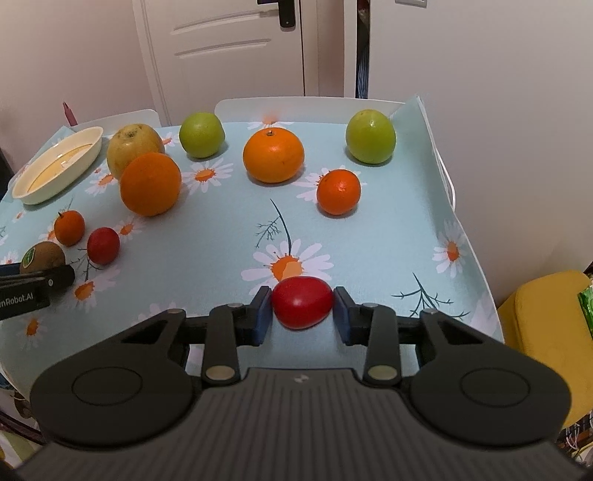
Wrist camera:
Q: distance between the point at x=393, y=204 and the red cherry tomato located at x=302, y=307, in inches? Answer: roughly 5.3 inches
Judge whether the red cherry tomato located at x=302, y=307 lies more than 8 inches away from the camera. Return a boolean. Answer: false
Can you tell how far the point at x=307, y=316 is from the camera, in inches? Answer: roughly 5.6 inches
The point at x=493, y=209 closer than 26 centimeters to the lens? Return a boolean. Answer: false
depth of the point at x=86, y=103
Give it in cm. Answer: roughly 79.5 centimeters
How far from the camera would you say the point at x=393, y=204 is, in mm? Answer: roughly 231 millimeters
